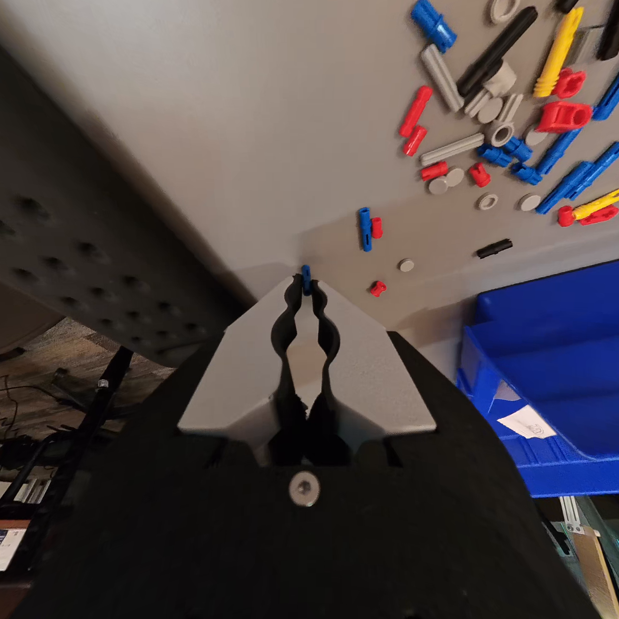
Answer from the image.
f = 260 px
1. Compare pixel 116,465 with the grey table seen at 234,134: which one is closer to the camera? Tell me briefly.
Pixel 116,465, I think.
2. So how far away from us is the blue bin seen at 549,385 in this picture? Tell me briefly.
Approximately 125 mm.
3. Roughly how far is the grey table seen at 234,134 from the dark perforated mat seen at 83,234 in the actual scene? Tell me briefly.
I'd say 77 mm.
4. How much more depth does the dark perforated mat seen at 83,234 have than pixel 402,50? Tell me briefly.
Around 25 mm deeper.
